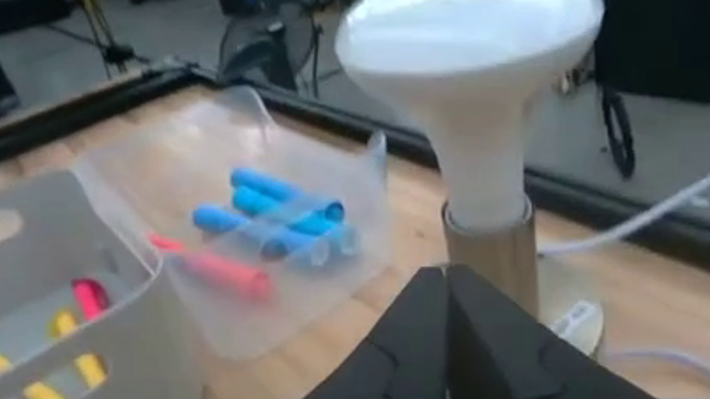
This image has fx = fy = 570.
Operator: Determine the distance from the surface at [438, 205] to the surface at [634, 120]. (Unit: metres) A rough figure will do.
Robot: 2.02
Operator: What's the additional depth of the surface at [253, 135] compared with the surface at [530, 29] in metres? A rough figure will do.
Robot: 0.41
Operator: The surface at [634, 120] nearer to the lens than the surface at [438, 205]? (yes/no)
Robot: no
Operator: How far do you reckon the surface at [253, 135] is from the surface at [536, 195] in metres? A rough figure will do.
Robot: 0.30
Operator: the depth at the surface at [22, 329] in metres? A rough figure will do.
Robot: 0.38
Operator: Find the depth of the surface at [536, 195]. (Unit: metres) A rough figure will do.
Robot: 0.38
